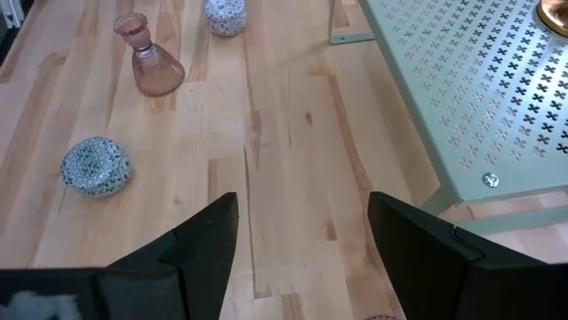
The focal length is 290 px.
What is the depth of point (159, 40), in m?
0.45
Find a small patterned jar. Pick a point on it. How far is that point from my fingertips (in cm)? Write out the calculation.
Where the fingertips would meet: at (311, 209), depth ≈ 10.9 cm
Small patterned jar: at (95, 165), depth ≈ 29.7 cm
Forward = object depth - fingertip depth = 29.7 - 10.9 = 18.8 cm
Right of the fingertips ≈ -20.6 cm
Down from the fingertips ≈ -1.2 cm
Distance = sqrt(forward^2 + right^2 + down^2) = sqrt(18.8^2 + (-20.6)^2 + (-1.2)^2) = 27.9 cm
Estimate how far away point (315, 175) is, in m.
0.33
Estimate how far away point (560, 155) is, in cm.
17.7
